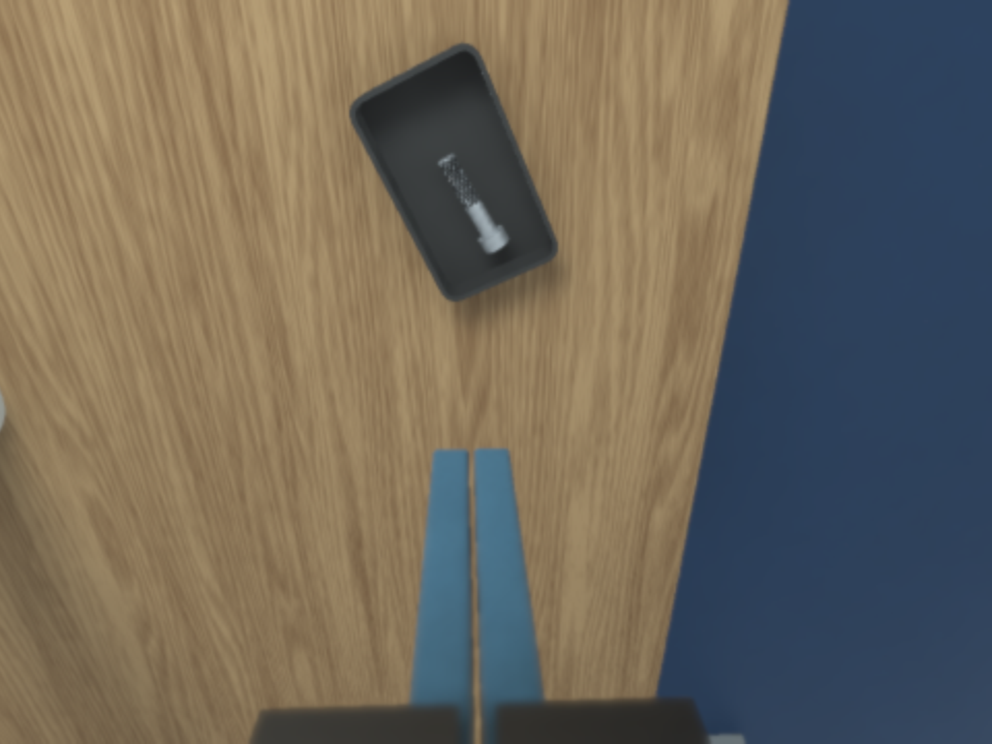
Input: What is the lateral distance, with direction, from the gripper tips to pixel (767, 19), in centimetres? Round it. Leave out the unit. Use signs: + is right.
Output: 15
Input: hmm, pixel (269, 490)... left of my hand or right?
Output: left
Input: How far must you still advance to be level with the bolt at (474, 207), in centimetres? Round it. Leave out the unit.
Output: 25
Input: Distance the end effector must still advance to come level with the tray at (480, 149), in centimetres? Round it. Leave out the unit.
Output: 26
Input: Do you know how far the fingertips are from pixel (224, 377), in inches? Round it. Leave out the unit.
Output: 13
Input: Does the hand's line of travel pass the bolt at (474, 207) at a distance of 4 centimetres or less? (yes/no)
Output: Yes
